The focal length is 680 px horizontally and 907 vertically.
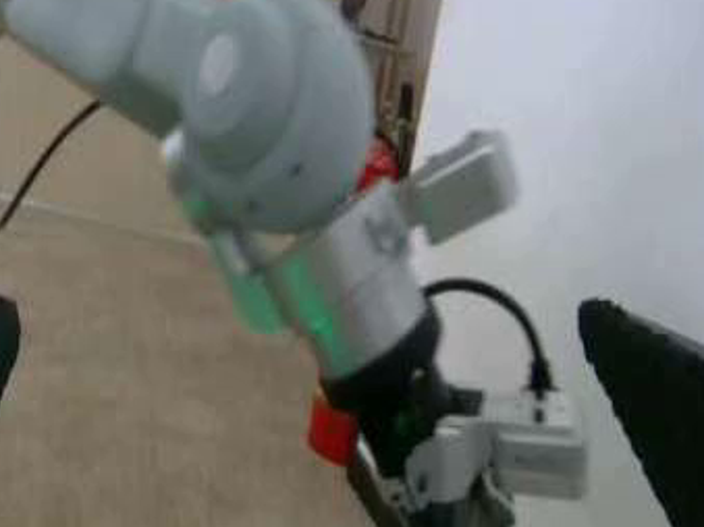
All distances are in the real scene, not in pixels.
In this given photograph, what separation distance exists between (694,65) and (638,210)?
106 mm

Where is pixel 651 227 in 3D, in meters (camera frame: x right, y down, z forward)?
(0.274, -0.024, 0.697)

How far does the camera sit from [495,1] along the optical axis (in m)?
0.96

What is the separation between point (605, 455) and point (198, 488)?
58.2 cm

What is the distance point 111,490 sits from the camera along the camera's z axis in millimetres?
929

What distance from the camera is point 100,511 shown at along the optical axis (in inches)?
34.76

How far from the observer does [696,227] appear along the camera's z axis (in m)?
0.65

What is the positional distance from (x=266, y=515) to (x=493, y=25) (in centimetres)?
61.3

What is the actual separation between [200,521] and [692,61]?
716mm

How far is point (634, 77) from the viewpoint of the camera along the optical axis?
2.422ft

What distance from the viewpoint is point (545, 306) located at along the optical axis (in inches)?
31.92

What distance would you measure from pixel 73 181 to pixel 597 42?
6.140 ft

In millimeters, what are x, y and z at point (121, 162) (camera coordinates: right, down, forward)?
(-799, -264, 2246)

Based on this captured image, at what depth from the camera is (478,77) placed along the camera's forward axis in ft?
3.22

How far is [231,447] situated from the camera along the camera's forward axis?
1162mm

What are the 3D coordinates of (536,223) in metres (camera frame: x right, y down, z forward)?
(0.207, -0.034, 0.837)

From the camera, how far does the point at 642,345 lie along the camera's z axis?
11.6cm
